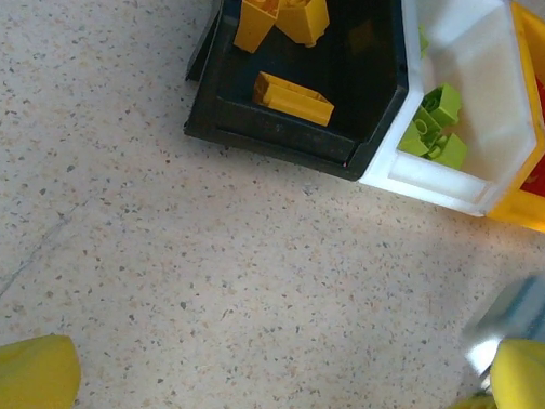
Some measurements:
Q1. Tell me how far into the scene the point at 130,379 sits, measured from the camera.
A1. ~21.1 centimeters

Q2. Looking at this photo, what's the depth of the point at 236,139?
A2. ~24.5 centimeters

Q3. What distance is the point at 65,309 from the camera at?
A3. ~20.8 centimeters

Q4. Checking: how far is the point at 289,390 from my camera right now?
A4. ~24.6 centimeters

